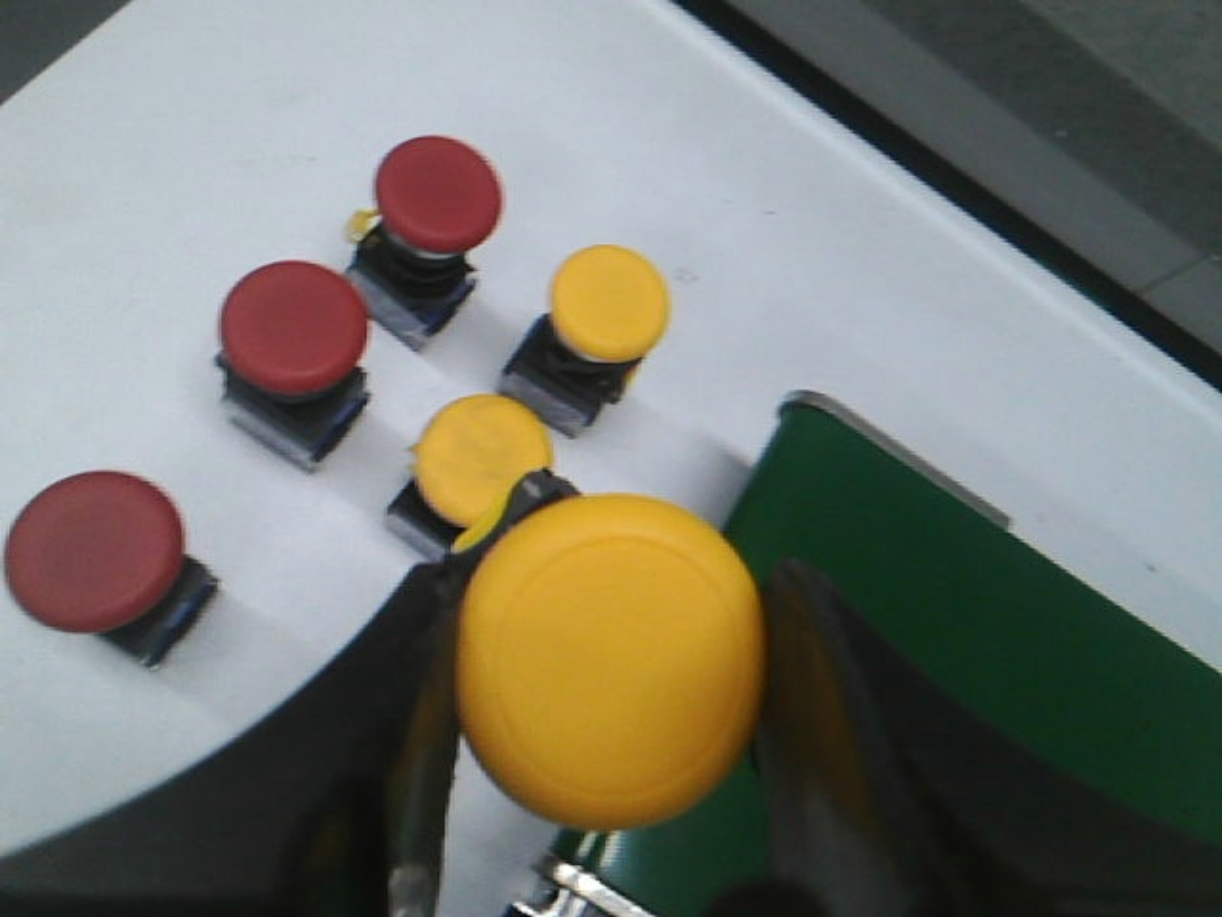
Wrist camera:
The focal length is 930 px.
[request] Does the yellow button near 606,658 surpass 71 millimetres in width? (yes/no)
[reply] No.
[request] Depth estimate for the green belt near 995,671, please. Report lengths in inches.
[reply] Approx. 11.2 inches.
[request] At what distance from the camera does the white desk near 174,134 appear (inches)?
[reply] Approx. 13.4 inches.
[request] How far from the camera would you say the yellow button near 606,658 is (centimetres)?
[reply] Approx. 10.9 centimetres.
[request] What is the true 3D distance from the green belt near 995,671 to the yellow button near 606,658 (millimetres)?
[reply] Approx. 215 millimetres.
